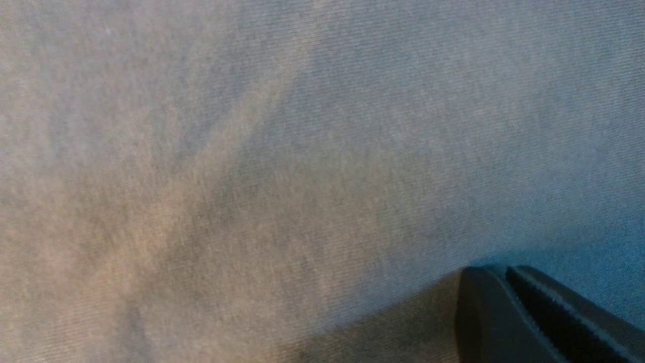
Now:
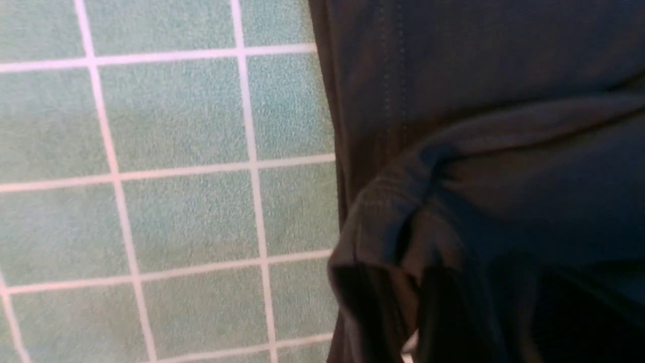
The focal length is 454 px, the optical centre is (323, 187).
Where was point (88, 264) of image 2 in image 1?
out of view
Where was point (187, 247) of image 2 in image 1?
out of view
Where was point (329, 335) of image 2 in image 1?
out of view
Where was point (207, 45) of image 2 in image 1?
out of view
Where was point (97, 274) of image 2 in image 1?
out of view
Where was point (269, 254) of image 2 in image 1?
out of view
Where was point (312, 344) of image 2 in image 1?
out of view
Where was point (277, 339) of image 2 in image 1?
out of view
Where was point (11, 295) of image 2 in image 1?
out of view
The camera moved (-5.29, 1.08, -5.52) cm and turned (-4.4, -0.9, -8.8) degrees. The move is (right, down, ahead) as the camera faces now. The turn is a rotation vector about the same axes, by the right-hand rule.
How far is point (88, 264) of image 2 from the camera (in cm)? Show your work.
Same point in image 1: out of view, so can't triangulate
Estimated depth ~ 17.0 cm
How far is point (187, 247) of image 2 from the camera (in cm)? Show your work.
Same point in image 1: out of view, so can't triangulate
Estimated depth ~ 17.3 cm
